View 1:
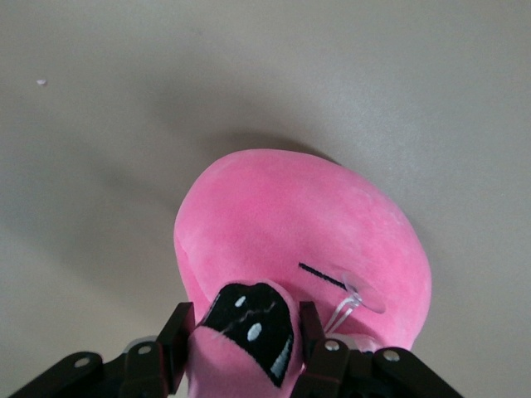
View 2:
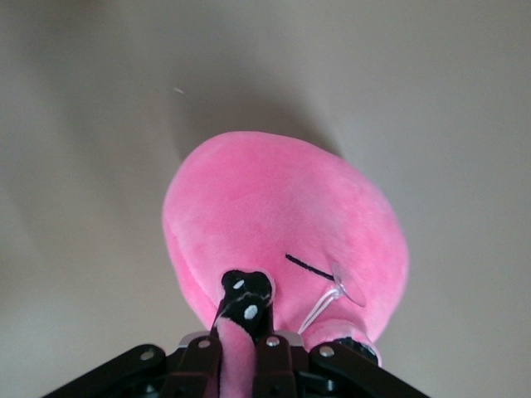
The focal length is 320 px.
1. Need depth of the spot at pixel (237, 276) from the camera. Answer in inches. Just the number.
5.7
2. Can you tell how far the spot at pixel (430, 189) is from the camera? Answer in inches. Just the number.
14.3
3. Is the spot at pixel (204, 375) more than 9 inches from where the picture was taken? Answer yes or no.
No.
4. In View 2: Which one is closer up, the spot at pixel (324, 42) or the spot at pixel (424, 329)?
spot at pixel (324, 42)
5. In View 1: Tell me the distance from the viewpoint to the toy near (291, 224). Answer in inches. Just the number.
7.3
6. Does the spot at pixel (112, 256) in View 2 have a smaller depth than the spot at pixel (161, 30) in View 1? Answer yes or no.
No.
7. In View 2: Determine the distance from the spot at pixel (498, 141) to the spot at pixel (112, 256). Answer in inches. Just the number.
18.9
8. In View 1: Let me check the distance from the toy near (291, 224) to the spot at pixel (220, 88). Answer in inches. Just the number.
5.9
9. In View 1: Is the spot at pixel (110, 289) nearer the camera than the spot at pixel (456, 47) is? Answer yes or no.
No.
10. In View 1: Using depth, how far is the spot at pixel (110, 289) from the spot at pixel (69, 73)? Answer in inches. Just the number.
8.4
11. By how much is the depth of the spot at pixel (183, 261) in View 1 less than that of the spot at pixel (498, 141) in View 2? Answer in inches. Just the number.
5.5
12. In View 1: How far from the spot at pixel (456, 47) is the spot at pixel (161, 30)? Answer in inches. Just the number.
9.2
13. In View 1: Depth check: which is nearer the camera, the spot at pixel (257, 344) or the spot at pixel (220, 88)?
spot at pixel (257, 344)
